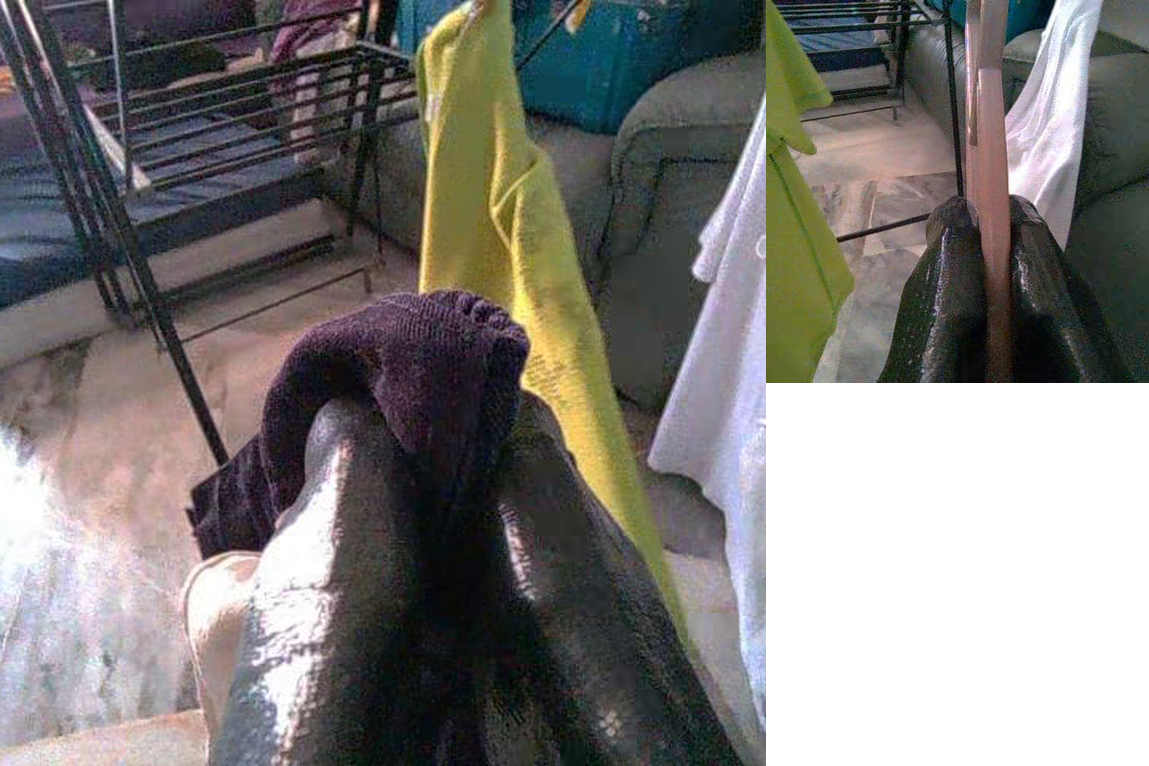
1. Is the dark cloth at 407,385 set back farther from the camera than the point at 344,110? (yes/no)
no
2. Is the point at 2,584 set back farther from the camera than the point at 374,517? (yes/no)
yes
3. Is the point at 94,253 set back farther from the camera than the point at 150,577? (yes/no)
yes
4. Checking: how far is the dark cloth at 407,385 from the point at 374,517?
about 1.5 centimetres
